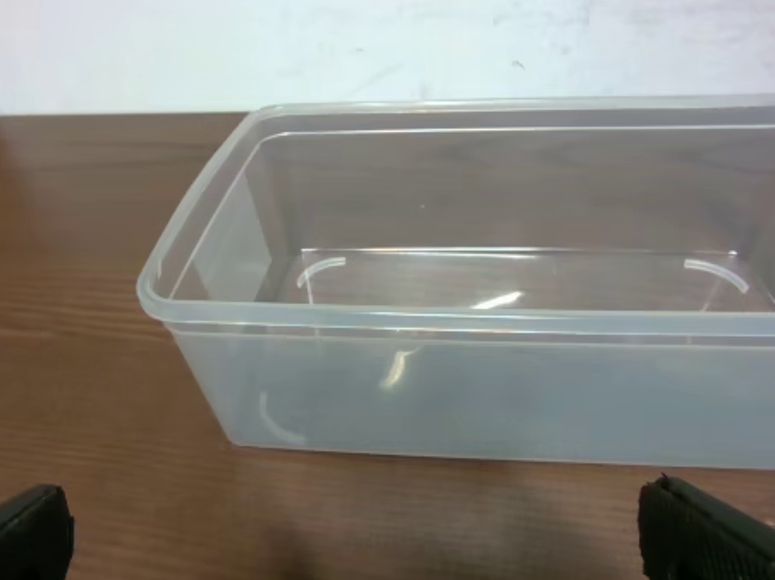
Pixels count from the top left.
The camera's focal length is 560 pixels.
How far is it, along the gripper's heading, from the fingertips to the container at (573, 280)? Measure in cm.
approximately 25.4 centimeters

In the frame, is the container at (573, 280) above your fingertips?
yes

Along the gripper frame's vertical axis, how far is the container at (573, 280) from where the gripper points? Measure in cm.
down: 6.6 centimeters

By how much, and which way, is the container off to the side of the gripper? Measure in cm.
right: 12.6 centimeters

